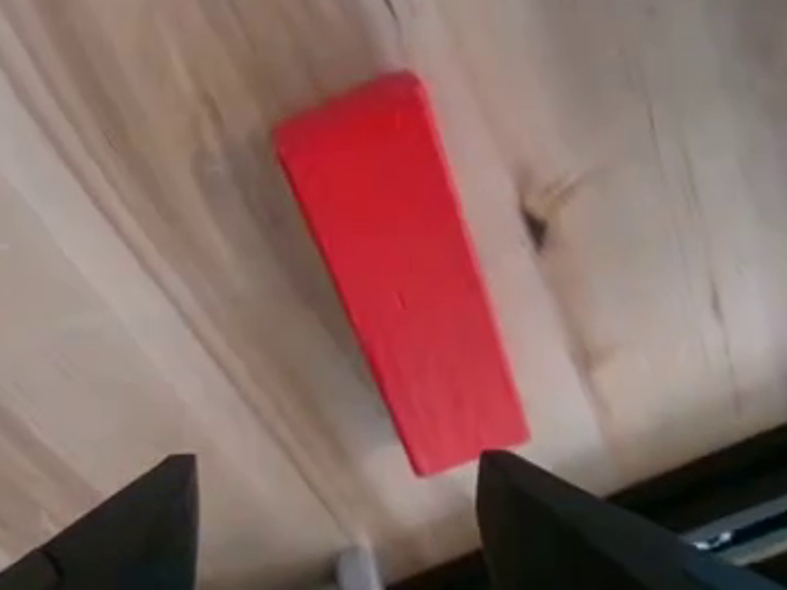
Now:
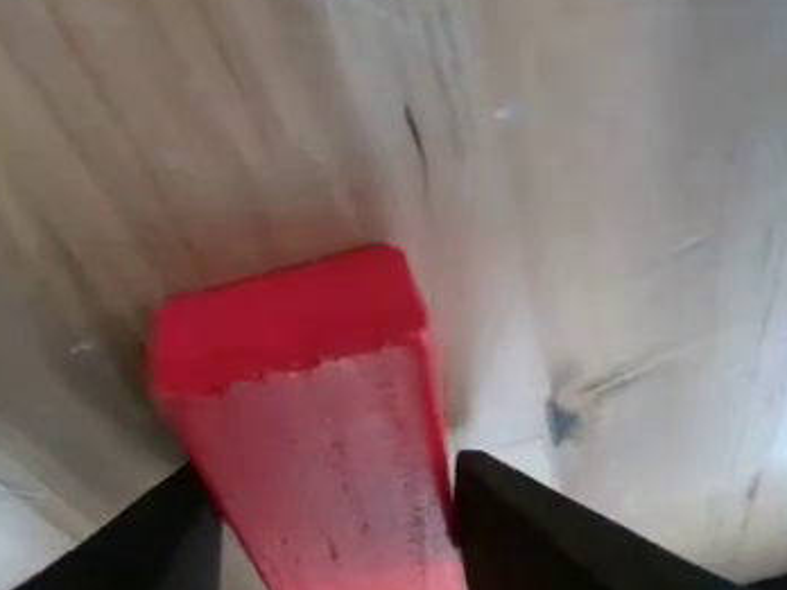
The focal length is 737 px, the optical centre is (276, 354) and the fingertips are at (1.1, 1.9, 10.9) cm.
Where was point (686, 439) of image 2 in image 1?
[637, 244]
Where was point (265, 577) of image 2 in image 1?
[365, 347]
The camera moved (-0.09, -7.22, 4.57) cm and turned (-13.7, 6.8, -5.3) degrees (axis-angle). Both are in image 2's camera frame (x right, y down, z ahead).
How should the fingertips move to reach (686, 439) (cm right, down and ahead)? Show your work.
In image 1: (637, 244)
Lens distortion: small
Without the rotation = (637, 244) rotated by (13.7, -6.8, 5.3) degrees = (568, 96)
Parallax in y = 96 - 439 = -343 px
Pixels from centre = 96 - 354 = -258 px
Depth = (focal length × move down - pixels from centre × move ahead) / parallax = (737 × (-7.22) - (-258) × 4.57) / (-343) = (-5321.14 - (-1179.06)) / (-343) = -4142.08 / (-343) = 12.1 cm
Right of the camera = (x - centre x) × depth / focal length = (686 - 276) × 12.1 / 737 = 6.7 cm
Down from the camera = (y - centre y) × depth / focal length = (439 - 354) × 12.1 / 737 = 1.4 cm
Offset = (right, down, depth) - fingertips = (6.7, 1.4, 12.1) - (1.1, 1.9, 10.9) = (5.6, -0.5, 1.2) cm
Between the fingers? no
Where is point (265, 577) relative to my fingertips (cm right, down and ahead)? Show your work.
In image 1: (365, 347)
Lens distortion: small
Without the rotation = (365, 347) rotated by (13.7, -6.8, 5.3) degrees = (287, 172)
Parallax in y = 172 - 577 = -405 px
Pixels from centre = 172 - 354 = -182 px
Depth = (focal length × move down - pixels from centre × move ahead) / parallax = (737 × (-7.22) - (-182) × 4.57) / (-405) = (-5321.14 - (-831.74)) / (-405) = -4489.4 / (-405) = 11.1 cm
Right of the camera = (x - centre x) × depth / focal length = (265 - 276) × 11.1 / 737 = -0.2 cm
Down from the camera = (y - centre y) × depth / focal length = (577 - 354) × 11.1 / 737 = 3.4 cm
Offset = (right, down, depth) - fingertips = (-0.2, 3.4, 11.1) - (1.1, 1.9, 10.9) = (-1.3, 1.5, 0.2) cm
Between the fingers? maybe
